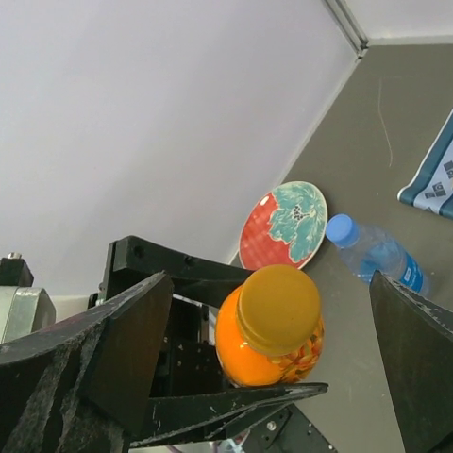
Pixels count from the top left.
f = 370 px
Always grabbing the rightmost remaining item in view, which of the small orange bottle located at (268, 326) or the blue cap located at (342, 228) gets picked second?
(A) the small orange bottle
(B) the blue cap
(A)
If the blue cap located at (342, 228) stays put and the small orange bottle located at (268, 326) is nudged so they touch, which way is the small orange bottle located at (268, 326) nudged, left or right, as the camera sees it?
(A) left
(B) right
(B)
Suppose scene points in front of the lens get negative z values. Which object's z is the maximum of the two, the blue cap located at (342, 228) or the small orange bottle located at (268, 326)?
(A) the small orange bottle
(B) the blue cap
(A)
